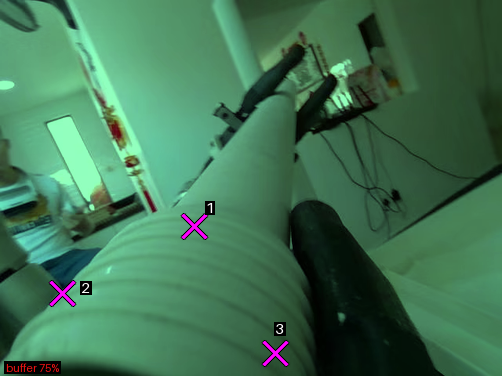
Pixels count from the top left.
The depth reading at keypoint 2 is 0.069 m.
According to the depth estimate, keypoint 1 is 0.076 m from the camera.
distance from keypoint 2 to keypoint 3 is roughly 0.047 m
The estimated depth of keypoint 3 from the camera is 0.061 m.
